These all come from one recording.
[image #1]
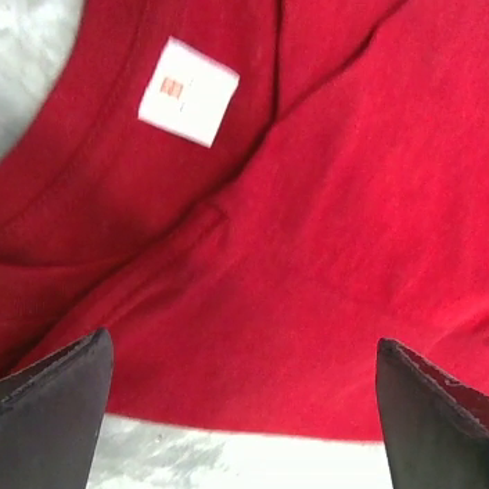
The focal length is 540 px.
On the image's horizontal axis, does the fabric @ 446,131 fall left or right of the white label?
right
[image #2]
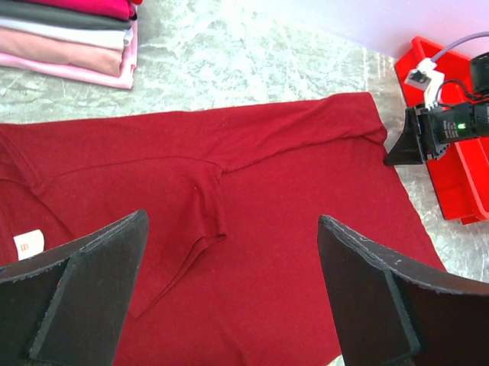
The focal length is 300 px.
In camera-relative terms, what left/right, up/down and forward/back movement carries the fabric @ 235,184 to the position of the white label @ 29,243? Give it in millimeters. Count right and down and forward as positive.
(-208, +60, -120)
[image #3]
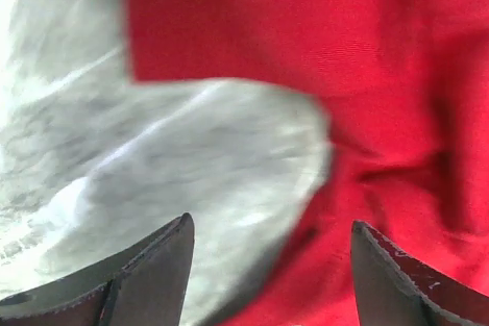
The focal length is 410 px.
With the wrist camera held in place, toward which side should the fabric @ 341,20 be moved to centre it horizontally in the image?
left
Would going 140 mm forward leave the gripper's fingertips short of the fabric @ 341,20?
Nope
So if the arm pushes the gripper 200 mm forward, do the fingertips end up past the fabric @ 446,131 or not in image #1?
Yep
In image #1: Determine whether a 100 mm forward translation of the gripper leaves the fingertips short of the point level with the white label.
Nope
